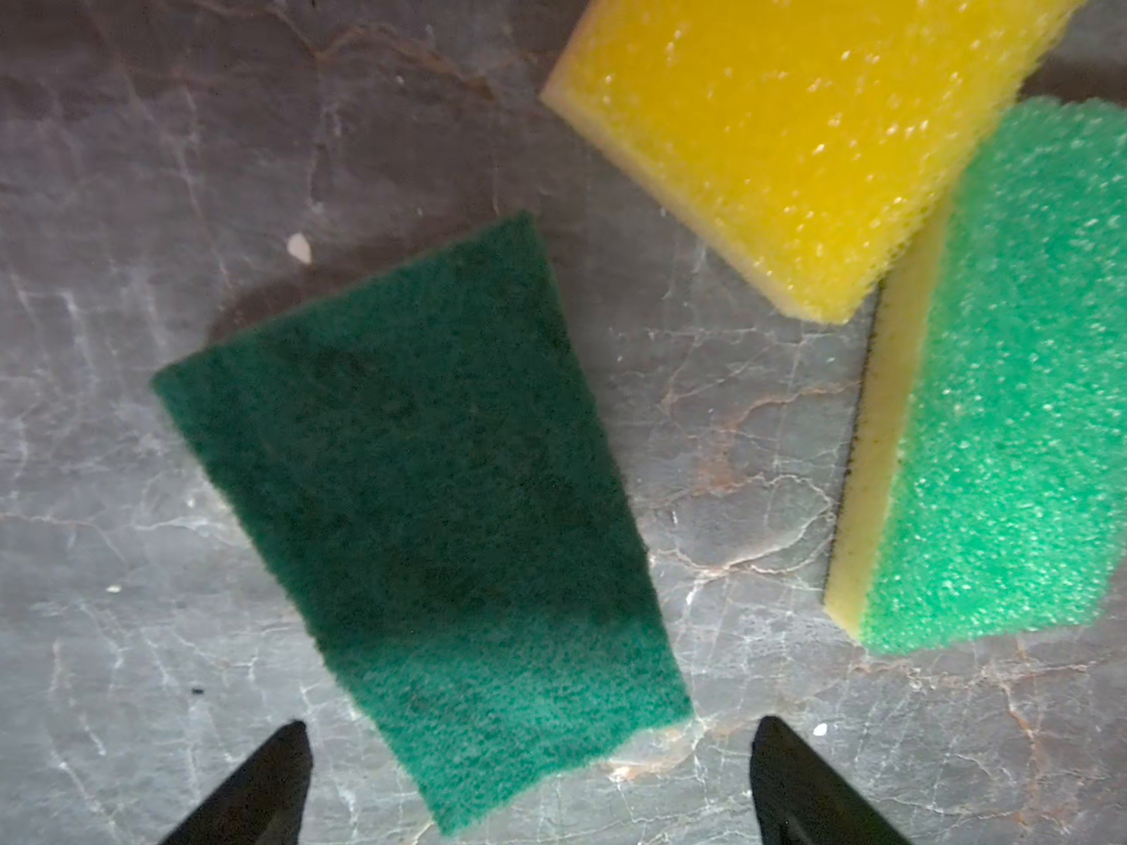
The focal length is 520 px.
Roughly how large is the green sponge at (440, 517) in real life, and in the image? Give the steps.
True size ≈ 11.1 cm
Opposite edges: (339, 295), (556, 770)
Size in the image = √((556 - 339)² + (770 - 295)²) = 522 px
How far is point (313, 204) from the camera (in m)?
0.10
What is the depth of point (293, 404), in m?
0.09
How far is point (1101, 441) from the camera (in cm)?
12.1
